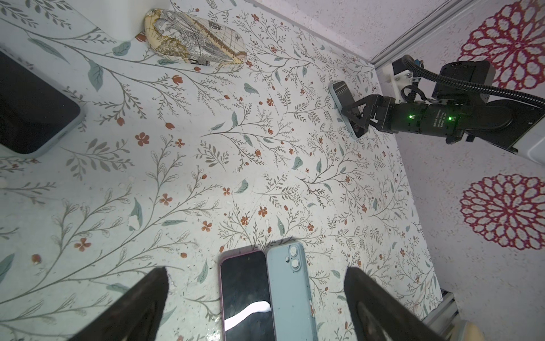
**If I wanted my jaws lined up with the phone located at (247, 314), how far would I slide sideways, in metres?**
0.016 left

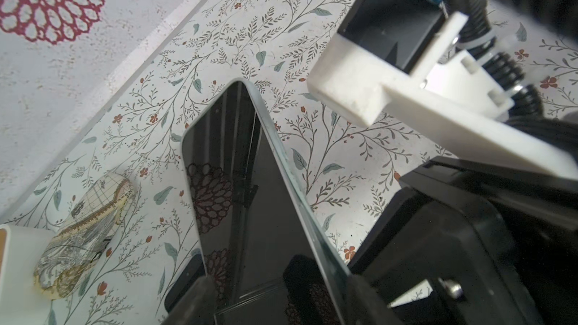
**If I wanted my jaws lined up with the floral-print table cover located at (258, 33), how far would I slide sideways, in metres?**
0.045 left

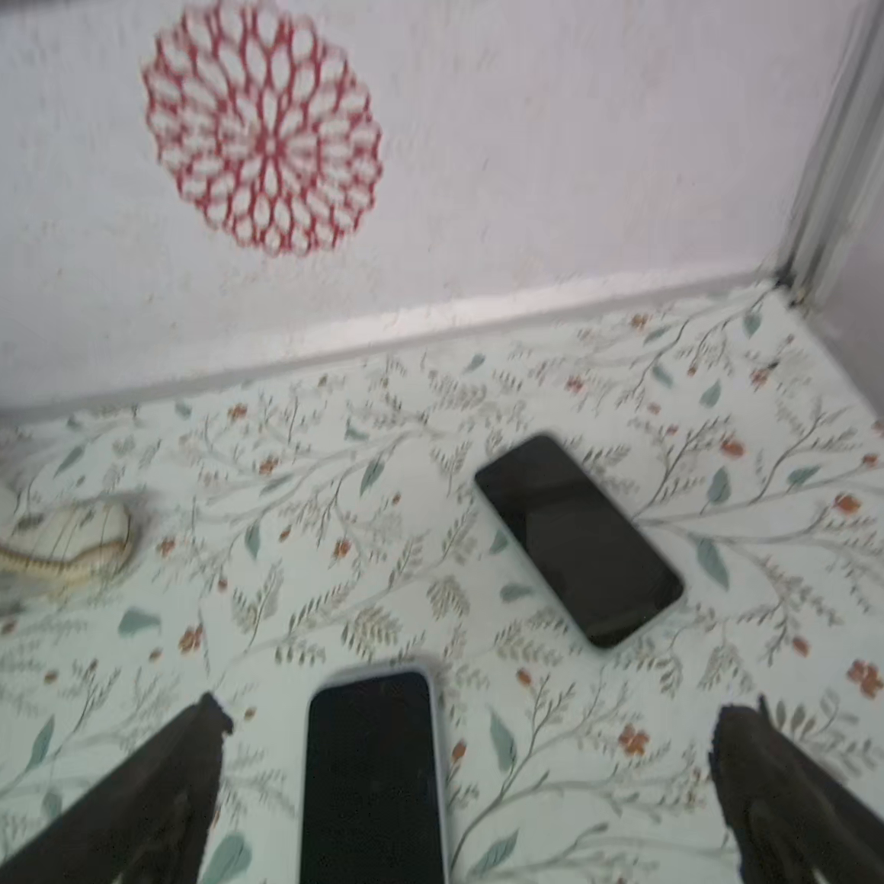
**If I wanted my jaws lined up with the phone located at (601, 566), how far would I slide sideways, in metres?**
0.080 right

